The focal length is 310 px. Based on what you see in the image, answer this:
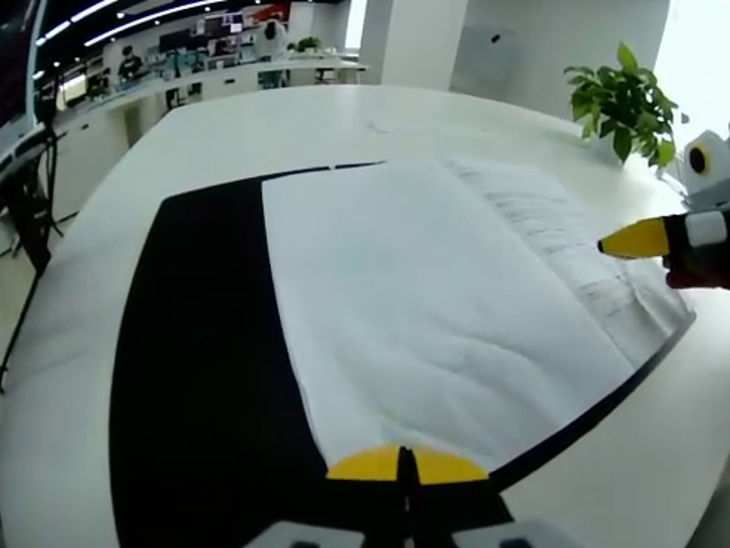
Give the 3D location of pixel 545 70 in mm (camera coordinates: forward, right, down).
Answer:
(2014, 1520, -1904)

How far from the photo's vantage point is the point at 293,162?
1.100ft

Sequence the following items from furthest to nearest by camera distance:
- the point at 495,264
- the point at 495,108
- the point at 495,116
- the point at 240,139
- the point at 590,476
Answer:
the point at 495,108 > the point at 495,116 > the point at 240,139 > the point at 495,264 > the point at 590,476

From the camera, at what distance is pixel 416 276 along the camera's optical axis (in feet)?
0.636

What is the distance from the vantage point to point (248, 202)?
0.263 m

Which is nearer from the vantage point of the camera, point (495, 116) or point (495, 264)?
point (495, 264)

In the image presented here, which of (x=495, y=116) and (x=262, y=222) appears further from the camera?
(x=495, y=116)

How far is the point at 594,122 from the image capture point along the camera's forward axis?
1.992 ft

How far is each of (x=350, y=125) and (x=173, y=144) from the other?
304 millimetres

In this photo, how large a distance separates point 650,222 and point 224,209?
0.325 metres

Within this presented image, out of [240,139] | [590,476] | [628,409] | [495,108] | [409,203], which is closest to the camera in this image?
[590,476]

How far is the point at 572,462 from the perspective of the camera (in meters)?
0.105

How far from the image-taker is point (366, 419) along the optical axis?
4.88 inches

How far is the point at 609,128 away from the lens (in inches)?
22.81

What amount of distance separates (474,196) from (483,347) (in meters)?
0.177

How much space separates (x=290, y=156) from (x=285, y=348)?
0.897 feet

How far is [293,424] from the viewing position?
0.401 ft

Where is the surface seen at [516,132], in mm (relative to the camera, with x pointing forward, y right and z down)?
(611, 337, -340)

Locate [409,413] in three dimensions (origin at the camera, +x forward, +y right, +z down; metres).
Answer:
(0.126, 0.019, 0.061)

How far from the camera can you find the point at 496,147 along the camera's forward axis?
466mm

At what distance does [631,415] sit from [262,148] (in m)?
0.461

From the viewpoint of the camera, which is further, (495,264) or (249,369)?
(495,264)

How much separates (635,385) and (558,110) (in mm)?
2854
